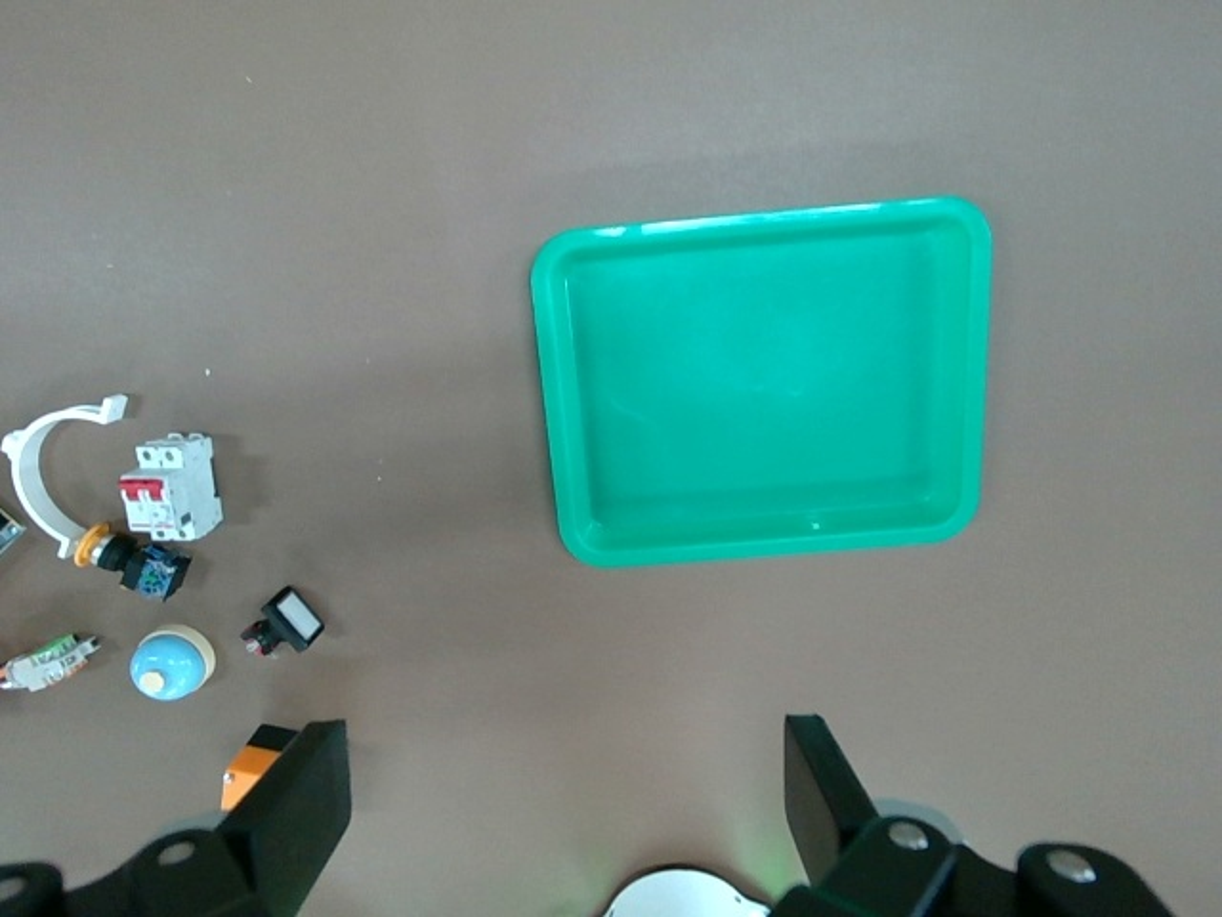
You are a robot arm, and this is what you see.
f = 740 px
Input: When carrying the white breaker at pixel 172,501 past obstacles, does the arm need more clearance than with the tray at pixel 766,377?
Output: no
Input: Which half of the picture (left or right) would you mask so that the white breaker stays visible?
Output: right
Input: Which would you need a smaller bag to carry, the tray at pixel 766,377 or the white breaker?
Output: the white breaker
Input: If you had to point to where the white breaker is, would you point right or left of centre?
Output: left
